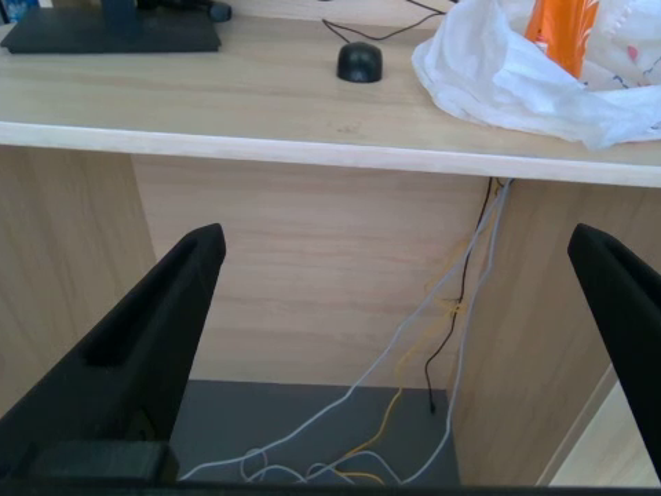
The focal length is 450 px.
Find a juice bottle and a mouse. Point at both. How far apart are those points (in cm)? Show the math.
Juice bottle: pixel (561, 28), depth ≈ 44.4 cm
Mouse: pixel (360, 61), depth ≈ 48.7 cm
Offset across the image ≈ 20.2 cm
Depth offset = 48.7 - 44.4 = 4.3 cm
Distance = sqrt(offset across the image^2 + depth offset^2) = sqrt(20.2^2 + 4.3^2) = 20.7 cm
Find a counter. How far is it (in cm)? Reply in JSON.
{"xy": [203, 131], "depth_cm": 37.6}
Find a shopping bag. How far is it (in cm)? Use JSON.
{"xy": [574, 83], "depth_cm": 31.7}
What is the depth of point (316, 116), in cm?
41.4
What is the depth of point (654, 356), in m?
0.092
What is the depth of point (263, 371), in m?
1.269
